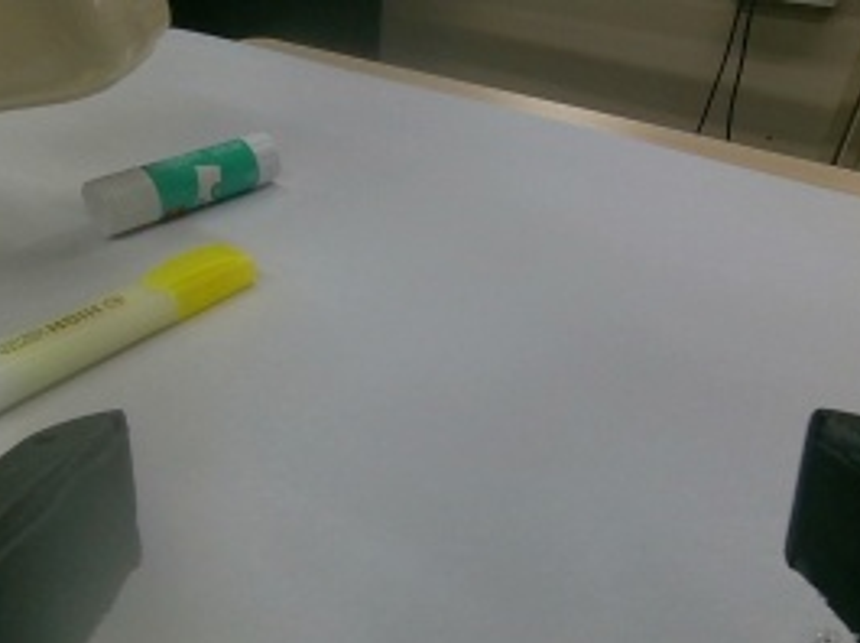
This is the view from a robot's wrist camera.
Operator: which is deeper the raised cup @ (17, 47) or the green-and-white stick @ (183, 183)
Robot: The green-and-white stick, I'd say.
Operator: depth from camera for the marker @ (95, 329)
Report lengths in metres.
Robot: About 0.241 m.
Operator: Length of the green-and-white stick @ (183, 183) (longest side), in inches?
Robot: Approximately 3.8 in.
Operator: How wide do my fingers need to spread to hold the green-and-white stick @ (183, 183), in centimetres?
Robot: My estimate is 2.5 cm.
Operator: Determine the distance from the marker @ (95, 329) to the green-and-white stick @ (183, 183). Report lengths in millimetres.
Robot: Looks like 116 mm.
